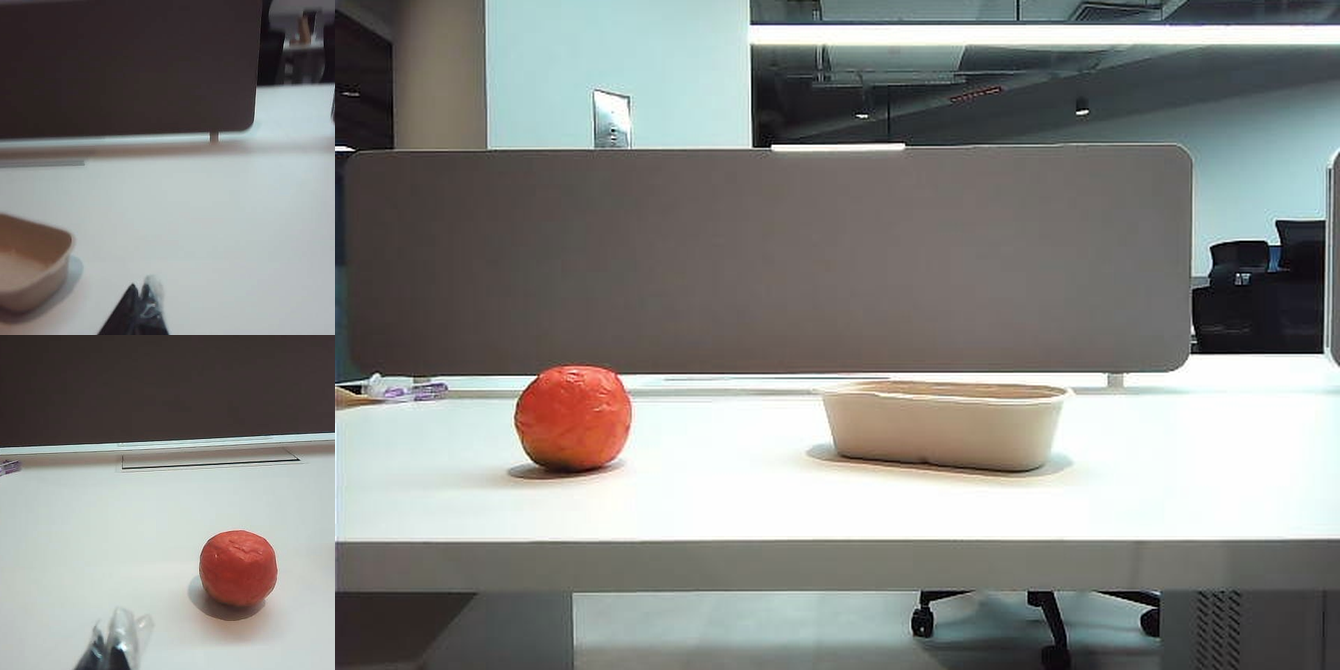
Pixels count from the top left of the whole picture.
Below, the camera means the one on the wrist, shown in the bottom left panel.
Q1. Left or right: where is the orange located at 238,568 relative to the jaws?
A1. right

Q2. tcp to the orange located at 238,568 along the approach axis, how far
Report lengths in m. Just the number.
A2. 0.175

